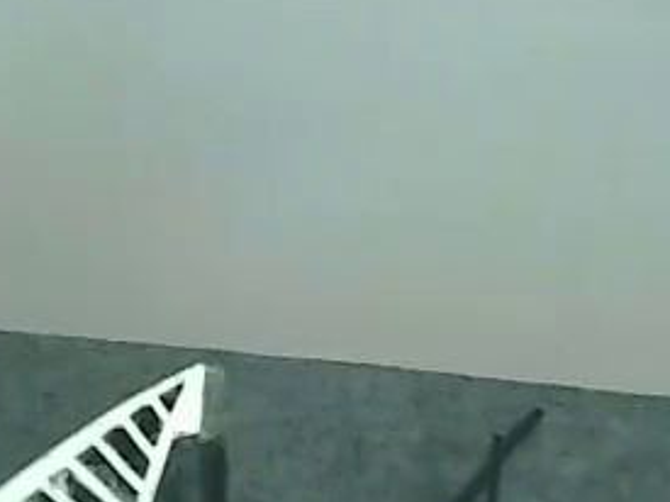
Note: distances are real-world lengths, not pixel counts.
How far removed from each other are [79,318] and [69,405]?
1.50 inches

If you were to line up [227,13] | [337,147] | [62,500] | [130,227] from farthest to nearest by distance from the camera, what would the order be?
[130,227] → [337,147] → [227,13] → [62,500]

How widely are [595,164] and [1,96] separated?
20.4 centimetres

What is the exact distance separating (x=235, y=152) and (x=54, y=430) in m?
0.135

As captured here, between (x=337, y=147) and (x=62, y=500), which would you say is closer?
(x=62, y=500)

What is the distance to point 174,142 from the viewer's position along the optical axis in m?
0.382

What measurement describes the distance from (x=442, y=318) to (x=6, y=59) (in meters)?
0.189

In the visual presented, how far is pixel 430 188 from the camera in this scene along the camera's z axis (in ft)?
1.258

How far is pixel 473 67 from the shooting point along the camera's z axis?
34.3 centimetres

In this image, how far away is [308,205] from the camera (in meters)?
0.396

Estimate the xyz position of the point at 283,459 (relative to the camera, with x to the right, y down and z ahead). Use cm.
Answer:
(-1.9, 7.8, 42.1)

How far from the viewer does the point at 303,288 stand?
16.82 inches

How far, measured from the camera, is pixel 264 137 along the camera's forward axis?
37.5 centimetres

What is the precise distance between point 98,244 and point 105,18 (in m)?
0.108

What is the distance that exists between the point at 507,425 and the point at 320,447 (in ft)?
0.241

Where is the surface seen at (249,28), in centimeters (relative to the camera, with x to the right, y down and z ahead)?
(-2.7, -7.0, 34.2)

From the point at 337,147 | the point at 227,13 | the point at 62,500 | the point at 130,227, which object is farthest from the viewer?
the point at 130,227

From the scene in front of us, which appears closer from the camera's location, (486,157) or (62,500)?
(62,500)

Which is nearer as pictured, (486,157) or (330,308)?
(486,157)

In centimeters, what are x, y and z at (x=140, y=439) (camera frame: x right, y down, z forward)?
(-1.9, 1.9, 11.0)

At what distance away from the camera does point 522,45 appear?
1.098 ft

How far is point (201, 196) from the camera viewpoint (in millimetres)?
398

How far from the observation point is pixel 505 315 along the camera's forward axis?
16.70 inches
